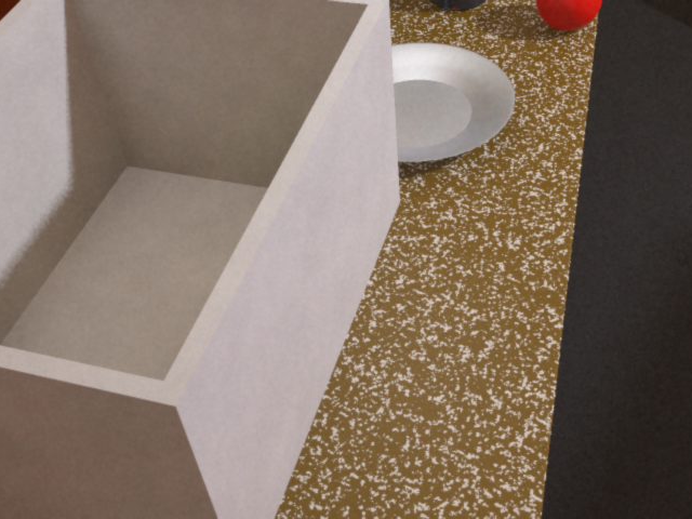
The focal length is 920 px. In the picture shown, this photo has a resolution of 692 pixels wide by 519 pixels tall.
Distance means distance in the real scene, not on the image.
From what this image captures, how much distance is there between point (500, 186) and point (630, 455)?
696 mm

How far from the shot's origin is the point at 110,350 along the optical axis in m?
0.785

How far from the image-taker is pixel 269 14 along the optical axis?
76.0cm

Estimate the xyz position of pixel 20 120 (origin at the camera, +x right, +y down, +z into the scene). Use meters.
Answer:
(-0.271, -0.116, 0.774)

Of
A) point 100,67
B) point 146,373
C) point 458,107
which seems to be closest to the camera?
point 146,373

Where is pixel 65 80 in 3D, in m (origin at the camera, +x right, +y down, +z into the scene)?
(-0.249, -0.159, 0.826)

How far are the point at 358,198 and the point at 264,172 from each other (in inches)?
7.21

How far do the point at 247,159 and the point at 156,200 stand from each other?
10.1 cm

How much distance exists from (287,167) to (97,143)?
0.363 m

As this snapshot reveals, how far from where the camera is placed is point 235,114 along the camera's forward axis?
0.853 m

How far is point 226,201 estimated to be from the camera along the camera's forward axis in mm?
903

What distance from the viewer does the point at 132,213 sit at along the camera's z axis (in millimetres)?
902

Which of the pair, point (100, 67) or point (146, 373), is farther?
point (100, 67)

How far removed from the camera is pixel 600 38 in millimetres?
2175

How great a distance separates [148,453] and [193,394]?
0.057 m

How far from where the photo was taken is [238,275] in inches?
20.97

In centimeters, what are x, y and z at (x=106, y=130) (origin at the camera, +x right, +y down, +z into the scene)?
(-23.3, -12.6, 90.4)

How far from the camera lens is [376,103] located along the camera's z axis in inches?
29.40

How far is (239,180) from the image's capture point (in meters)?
0.916

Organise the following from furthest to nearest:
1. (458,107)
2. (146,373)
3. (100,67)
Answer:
(458,107) → (100,67) → (146,373)

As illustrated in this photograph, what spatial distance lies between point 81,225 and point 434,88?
1.304 ft
